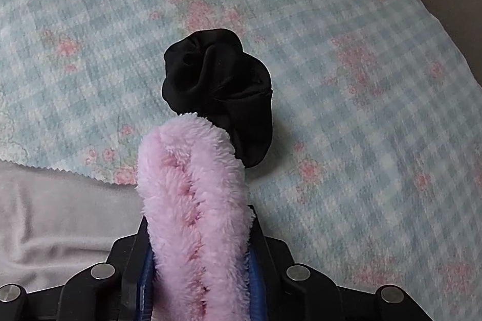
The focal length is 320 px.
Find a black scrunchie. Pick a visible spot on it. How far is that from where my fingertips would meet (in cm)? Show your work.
Where the fingertips would meet: pixel (201, 216), depth ≈ 13.1 cm
Black scrunchie: pixel (214, 78), depth ≈ 14.4 cm
Forward = object depth − fingertip depth = 14.4 − 13.1 = 1.3 cm
Right of the fingertips ≈ 0.6 cm
Down from the fingertips ≈ -6.1 cm
Total distance = √(forward² + right² + down²) = √(1.3² + 0.6² + (-6.1)²) = 6.3 cm
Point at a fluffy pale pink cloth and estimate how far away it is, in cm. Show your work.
Location: (191, 173)
Edges: (150, 238), (250, 227)
Size in pixels = √((250 − 150)² + (238 − 227)²) = 101 px
Real size ≈ 3.0 cm
Distance from the camera = focal length × real size ÷ size in pixels = 320 × 3.0 ÷ 101 = 9.5 cm
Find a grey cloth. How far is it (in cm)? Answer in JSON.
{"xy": [12, 223], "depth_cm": 15.1}
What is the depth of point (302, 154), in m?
0.184
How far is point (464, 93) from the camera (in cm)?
21.0
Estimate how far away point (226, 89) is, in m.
0.144
